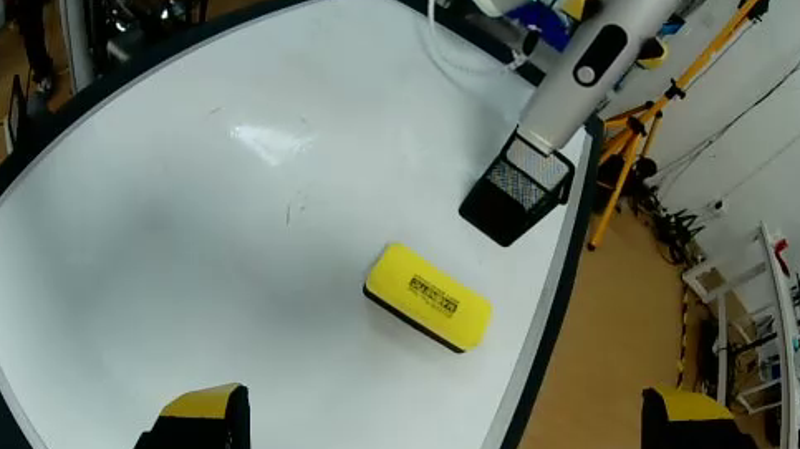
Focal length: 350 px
estimated width of the yellow eraser @ [406, 284]: 2in
